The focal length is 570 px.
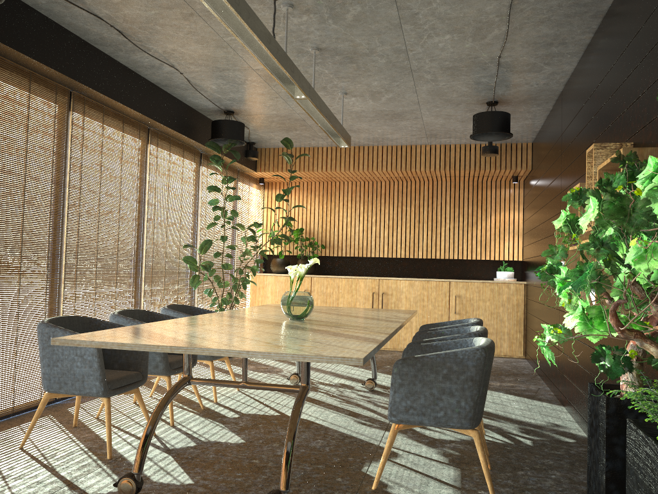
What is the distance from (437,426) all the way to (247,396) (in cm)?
300

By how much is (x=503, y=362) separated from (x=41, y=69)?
24.3 ft

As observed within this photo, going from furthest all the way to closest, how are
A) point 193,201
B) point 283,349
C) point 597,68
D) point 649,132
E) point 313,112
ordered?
point 193,201 > point 313,112 > point 597,68 > point 649,132 > point 283,349

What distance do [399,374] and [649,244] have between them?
245 cm

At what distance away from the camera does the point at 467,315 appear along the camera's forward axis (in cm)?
970

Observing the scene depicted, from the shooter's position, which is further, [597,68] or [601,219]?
[597,68]

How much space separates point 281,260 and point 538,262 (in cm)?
461

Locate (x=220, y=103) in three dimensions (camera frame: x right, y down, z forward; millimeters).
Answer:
(-1423, -1869, 7447)

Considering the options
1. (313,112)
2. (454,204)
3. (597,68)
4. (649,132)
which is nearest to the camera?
(649,132)

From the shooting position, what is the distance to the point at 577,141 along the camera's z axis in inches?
220

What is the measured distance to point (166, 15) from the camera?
486 centimetres

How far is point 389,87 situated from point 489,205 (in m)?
4.45

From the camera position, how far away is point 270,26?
5010mm

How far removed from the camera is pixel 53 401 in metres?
5.51

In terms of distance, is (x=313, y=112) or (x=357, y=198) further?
(x=357, y=198)

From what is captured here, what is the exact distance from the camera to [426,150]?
9447mm

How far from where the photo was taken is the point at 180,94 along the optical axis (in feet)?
23.2

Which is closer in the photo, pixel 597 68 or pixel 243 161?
pixel 597 68

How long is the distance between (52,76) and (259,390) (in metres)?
3.80

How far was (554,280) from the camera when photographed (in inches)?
81.5

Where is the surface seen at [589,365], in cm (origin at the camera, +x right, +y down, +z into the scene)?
(224, 102, 489)

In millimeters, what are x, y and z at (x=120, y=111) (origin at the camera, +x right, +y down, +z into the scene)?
(-2331, -1512, 6369)

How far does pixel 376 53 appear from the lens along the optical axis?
5.58m
